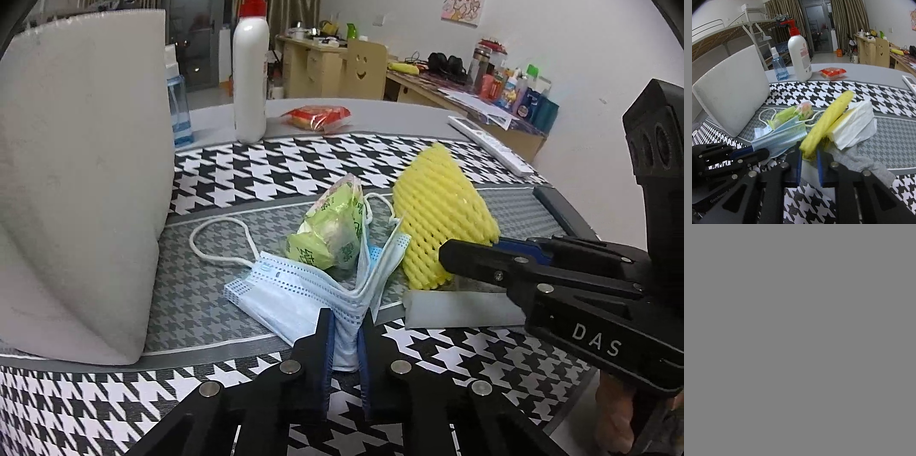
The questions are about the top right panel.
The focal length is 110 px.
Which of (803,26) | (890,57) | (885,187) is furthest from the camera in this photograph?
(803,26)

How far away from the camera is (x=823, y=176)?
0.067m

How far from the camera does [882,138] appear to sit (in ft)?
0.445

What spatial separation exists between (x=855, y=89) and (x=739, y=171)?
285mm

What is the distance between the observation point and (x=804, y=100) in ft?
0.830

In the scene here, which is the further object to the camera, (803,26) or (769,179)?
(803,26)

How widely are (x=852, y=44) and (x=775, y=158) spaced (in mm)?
3092

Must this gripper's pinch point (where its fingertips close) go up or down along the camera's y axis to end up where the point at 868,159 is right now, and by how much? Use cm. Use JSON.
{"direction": "down", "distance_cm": 2.1}

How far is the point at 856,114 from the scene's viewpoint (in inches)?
5.66

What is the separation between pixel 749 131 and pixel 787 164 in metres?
0.179

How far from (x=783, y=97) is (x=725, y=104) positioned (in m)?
0.156

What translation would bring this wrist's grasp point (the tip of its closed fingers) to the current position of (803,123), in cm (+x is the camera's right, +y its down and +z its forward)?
(-0.8, -2.6, 2.6)

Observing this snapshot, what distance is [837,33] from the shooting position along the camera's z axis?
2.560 metres

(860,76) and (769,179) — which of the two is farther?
(860,76)

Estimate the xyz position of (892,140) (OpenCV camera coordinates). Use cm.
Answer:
(14.9, 4.6, 12.6)

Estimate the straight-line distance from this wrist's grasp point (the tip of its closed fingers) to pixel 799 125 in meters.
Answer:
0.037

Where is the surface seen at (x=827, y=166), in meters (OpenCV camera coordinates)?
(0.019, 0.045, 0.078)

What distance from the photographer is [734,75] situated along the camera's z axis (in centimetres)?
18.1

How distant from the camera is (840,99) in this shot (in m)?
0.139

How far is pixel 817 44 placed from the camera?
3245 millimetres

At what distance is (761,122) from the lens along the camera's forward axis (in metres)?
0.231

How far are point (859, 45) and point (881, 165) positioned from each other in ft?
8.506

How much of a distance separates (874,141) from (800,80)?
26.1 cm

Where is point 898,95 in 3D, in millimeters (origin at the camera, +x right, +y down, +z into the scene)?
(247, -48, 194)

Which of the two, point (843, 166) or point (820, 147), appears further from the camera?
point (820, 147)

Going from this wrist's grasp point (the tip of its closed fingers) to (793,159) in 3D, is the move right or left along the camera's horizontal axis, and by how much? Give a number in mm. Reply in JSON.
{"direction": "left", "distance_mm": 18}

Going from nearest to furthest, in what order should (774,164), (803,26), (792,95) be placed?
1. (774,164)
2. (792,95)
3. (803,26)
